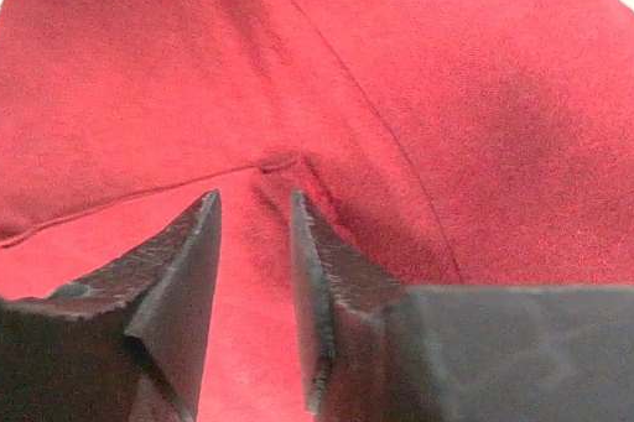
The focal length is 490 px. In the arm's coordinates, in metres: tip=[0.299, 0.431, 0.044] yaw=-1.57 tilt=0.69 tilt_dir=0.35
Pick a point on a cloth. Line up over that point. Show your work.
Cloth: pixel (369, 29)
Going straight down, the gripper lands at: (274, 182)
Offset right in the picture ≈ 0.031 m
Offset up in the picture ≈ 0.052 m
Picture right, in the arm's axes = (cos(yaw), sin(yaw)) = (cos(-1.57), sin(-1.57)) = (0.001, -1.000)
Picture up, in the arm's axes = (-sin(yaw), cos(yaw)) = (1.000, 0.001)
Move = offset right · picture right + offset up · picture up = 0.031 · (0.001, -1.000) + 0.052 · (1.000, 0.001) = (0.052, -0.031) m
New position = tip + move = (0.299, 0.431) + (0.052, -0.031) = (0.351, 0.400) m
Length of the move = √(0.052² + (-0.031)²) = 0.061 m
Lined up already (within 0.02 m)? 0.061 ≥ 0.02, so no
